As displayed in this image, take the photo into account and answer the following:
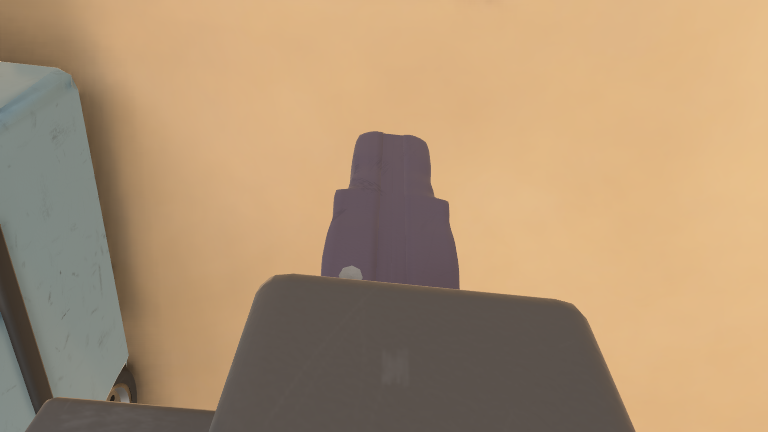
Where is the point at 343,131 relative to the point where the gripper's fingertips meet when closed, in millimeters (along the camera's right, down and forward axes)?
(-32, -46, 240)

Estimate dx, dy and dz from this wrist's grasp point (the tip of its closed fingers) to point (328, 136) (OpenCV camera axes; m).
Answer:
(-0.044, -0.042, 0.243)

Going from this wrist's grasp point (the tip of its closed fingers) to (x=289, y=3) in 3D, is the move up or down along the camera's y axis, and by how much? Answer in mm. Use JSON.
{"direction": "up", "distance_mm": 123}

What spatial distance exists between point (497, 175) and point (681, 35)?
155mm

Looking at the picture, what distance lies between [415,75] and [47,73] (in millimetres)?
234

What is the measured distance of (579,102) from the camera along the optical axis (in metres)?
0.392

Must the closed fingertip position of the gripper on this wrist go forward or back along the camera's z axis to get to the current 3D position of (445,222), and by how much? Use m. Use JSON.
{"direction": "back", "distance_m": 0.045}

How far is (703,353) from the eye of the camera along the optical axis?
0.516 metres

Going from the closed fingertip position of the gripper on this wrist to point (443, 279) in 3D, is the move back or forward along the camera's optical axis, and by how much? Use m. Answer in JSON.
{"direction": "back", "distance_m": 0.063}

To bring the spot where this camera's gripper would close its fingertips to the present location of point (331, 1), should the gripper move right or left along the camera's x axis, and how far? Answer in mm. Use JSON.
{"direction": "left", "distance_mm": 37}

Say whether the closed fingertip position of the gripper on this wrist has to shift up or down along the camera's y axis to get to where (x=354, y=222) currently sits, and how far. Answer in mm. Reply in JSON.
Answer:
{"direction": "down", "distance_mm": 19}

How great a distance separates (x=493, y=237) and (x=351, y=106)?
0.161 metres

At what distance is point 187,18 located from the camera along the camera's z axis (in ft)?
1.208

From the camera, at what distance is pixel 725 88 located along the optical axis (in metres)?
0.384

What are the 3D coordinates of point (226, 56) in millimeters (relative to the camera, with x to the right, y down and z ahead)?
(-110, -112, 381)

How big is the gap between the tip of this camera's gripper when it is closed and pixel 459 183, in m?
0.267

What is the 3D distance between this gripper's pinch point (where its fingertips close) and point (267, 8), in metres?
0.244

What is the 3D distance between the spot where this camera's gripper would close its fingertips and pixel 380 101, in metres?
0.237

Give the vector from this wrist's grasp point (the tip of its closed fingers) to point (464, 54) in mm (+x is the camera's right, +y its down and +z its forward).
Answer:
(54, -94, 209)

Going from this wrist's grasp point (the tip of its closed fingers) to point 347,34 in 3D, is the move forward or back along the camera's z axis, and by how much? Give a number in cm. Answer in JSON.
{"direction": "forward", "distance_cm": 20.3}
